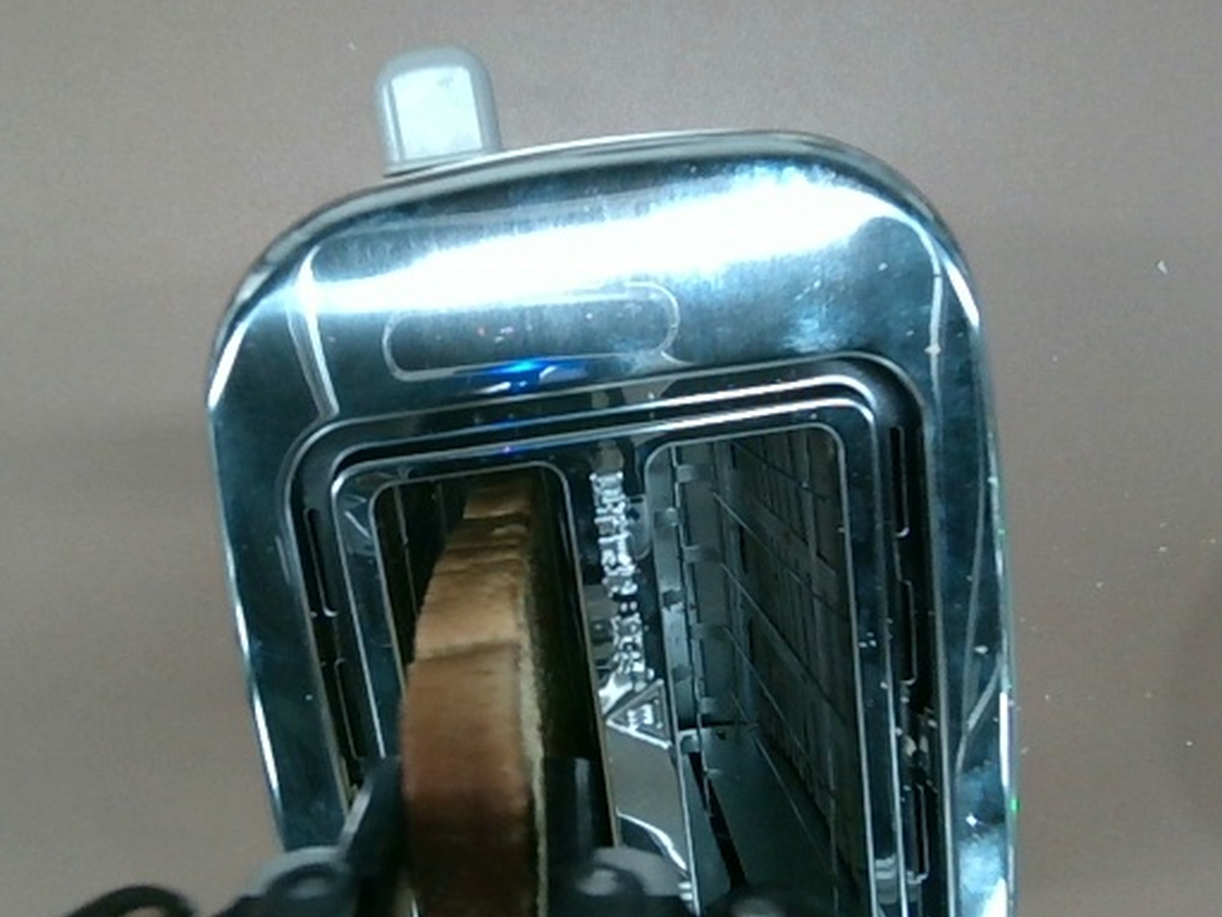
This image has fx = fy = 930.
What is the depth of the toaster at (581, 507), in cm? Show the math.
True span ≈ 15.2 cm
Edge pixels: (210, 425), (1005, 601)
Span in pixels = √((1005 − 210)² + (601 − 425)²) = 814 px
Distance from the camera = focal length × true span ÷ span in pixels = 930 × 15.2 ÷ 814 = 17.4 cm
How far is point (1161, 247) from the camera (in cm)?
34.5
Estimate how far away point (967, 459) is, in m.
0.168
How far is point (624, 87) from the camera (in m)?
0.331
